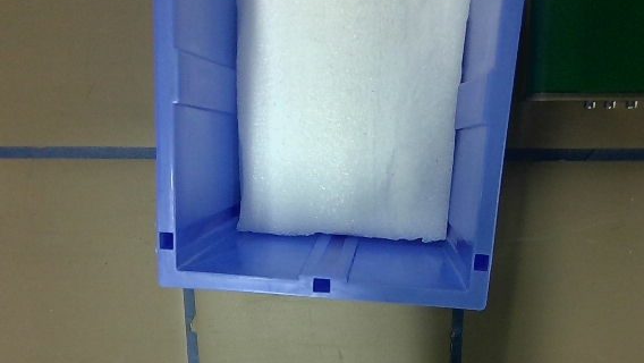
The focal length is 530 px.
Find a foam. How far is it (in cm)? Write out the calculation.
Position in the image: (348, 67)
Edge pixels: (238, 112), (454, 112)
Size in the image = 454 - 238 = 216 px
True size ≈ 15.9 cm
Distance from the camera = focal length · true size / size in the image = 530 · 15.9 / 216 = 39.0 cm
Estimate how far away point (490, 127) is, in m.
0.301
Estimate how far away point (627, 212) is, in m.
0.441
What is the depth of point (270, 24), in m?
0.376
